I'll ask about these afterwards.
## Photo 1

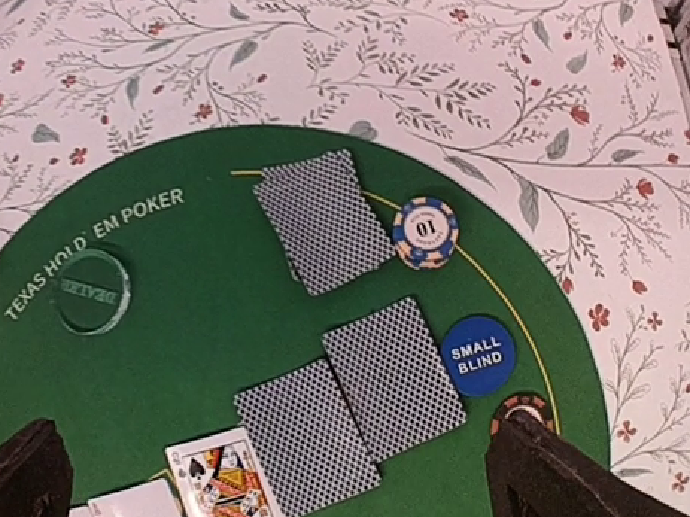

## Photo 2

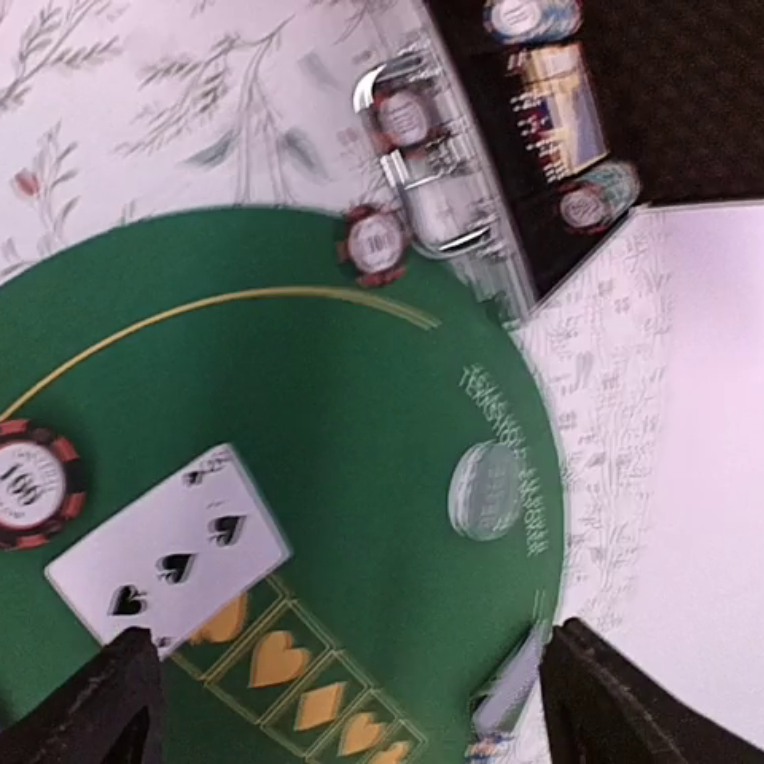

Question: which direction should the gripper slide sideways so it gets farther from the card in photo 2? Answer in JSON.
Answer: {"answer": "right"}

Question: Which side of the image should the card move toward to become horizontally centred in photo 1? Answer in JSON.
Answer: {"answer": "right"}

